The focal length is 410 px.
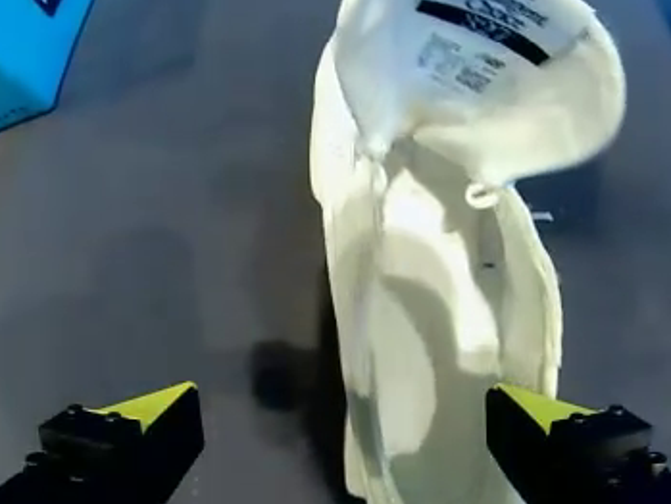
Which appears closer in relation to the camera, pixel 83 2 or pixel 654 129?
pixel 654 129

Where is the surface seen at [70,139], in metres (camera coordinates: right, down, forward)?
(-0.218, -0.089, 0.272)

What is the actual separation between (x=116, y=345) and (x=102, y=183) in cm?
11.6

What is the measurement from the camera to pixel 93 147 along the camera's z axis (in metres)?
0.267

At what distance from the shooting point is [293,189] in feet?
0.795

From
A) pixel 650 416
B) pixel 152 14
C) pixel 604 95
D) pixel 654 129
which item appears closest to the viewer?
pixel 604 95

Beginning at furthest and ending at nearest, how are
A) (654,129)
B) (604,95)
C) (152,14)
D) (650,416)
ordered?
(152,14)
(654,129)
(650,416)
(604,95)

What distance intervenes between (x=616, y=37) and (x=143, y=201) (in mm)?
393

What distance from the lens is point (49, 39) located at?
0.849 ft

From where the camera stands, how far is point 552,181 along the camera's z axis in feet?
0.746

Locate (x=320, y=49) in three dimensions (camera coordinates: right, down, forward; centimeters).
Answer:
(-1.2, -14.4, 26.4)

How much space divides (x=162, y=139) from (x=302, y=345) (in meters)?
0.171

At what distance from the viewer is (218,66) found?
269 mm

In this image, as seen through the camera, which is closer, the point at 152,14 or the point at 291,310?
the point at 291,310

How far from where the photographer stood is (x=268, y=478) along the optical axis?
20.8cm

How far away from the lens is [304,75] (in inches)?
10.23

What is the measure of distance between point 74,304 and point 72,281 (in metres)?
0.017

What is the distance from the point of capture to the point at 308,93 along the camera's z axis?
0.840 ft

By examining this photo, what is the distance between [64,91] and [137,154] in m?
0.129

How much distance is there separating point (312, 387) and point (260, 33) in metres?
0.250

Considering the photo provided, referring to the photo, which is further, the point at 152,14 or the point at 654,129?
the point at 152,14

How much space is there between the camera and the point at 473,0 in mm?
76

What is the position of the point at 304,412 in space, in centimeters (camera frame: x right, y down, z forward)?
(-1.7, 9.0, 21.5)
